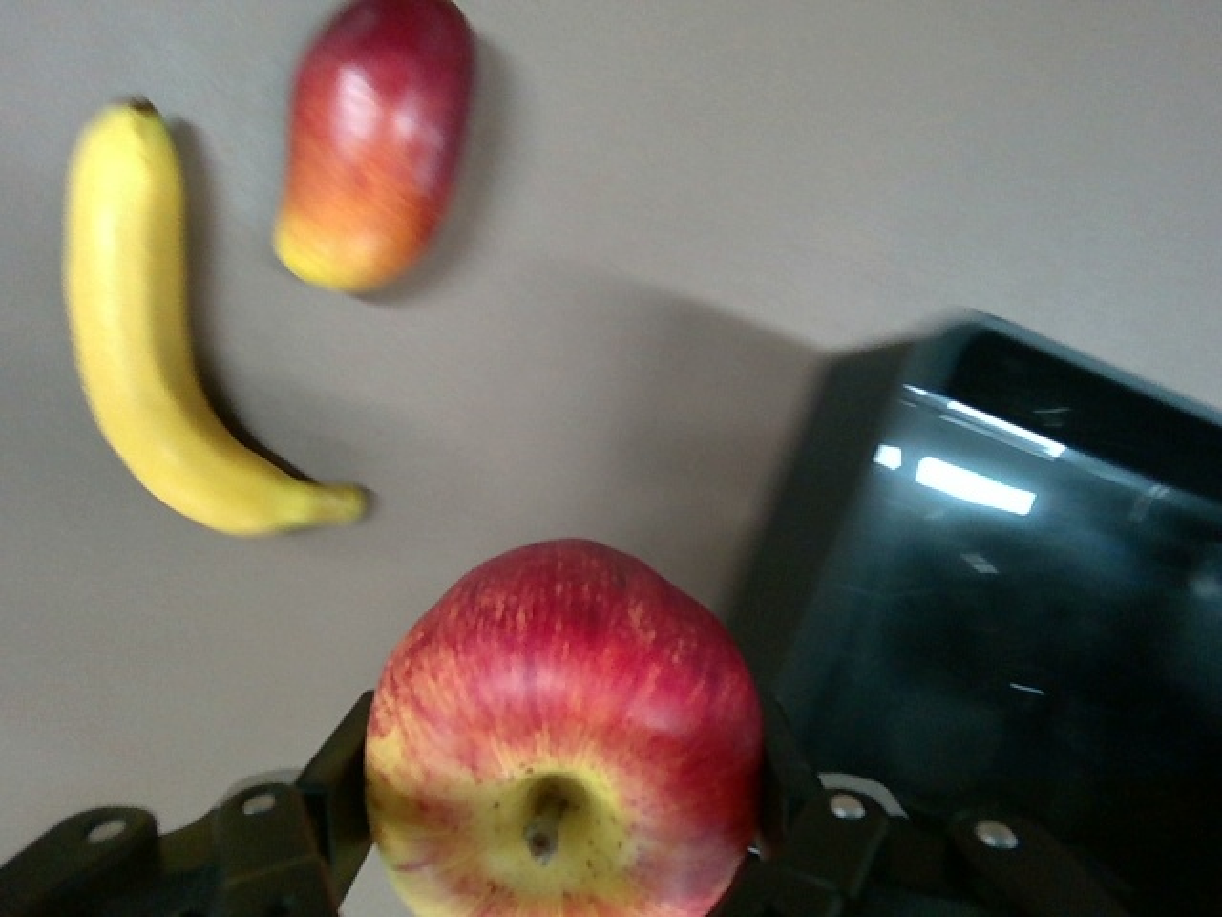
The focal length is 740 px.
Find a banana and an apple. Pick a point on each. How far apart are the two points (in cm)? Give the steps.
Banana: pixel (125, 211), depth ≈ 29.2 cm
Apple: pixel (566, 734), depth ≈ 11.7 cm
Difference across the image ≈ 23.7 cm
Depth difference = 29.2 - 11.7 = 17.5 cm
Total distance = √(difference across the image² + depth difference²) = √(23.7² + 17.5²) = 29.5 cm
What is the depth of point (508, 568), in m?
0.135
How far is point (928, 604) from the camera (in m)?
0.366
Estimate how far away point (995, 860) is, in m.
0.096
